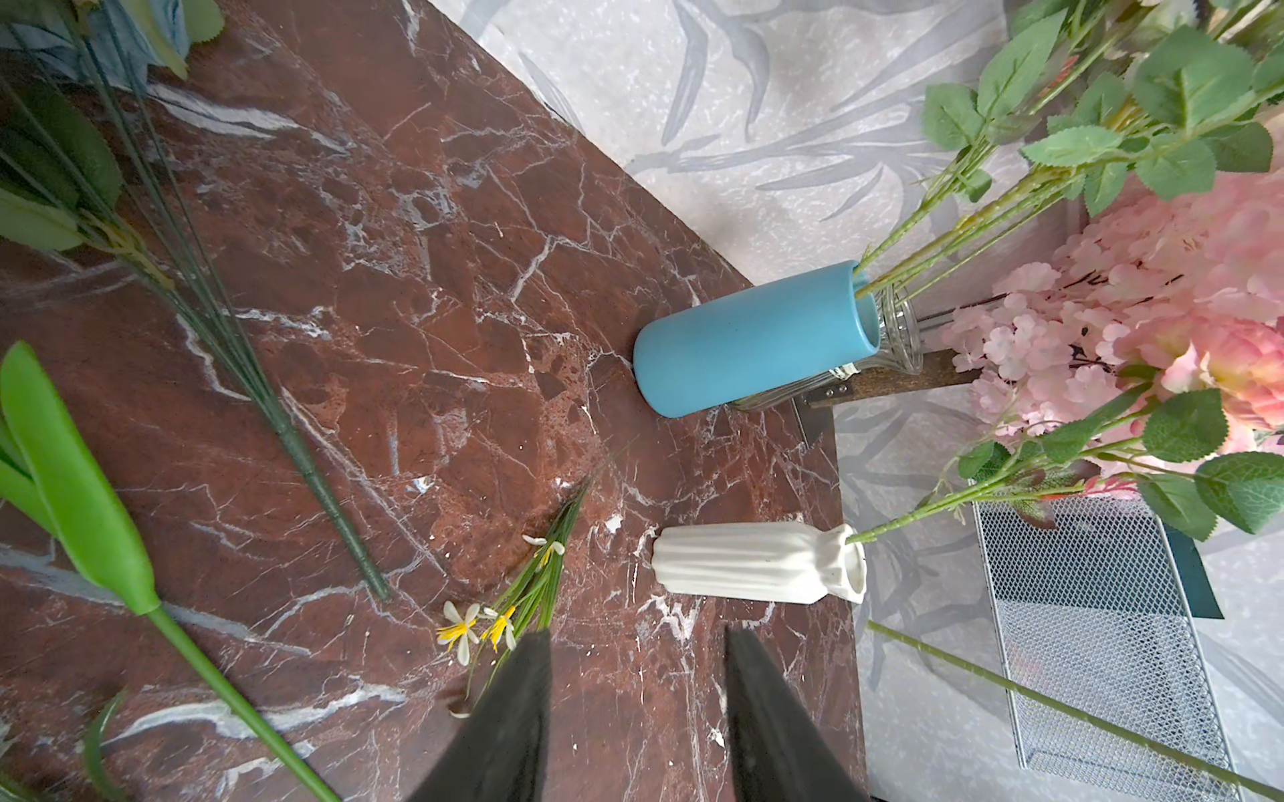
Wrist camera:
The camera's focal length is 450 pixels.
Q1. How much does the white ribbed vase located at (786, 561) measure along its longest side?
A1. 182 mm

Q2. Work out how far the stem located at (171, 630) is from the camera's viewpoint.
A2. 197 mm

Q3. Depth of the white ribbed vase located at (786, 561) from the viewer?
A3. 344 mm

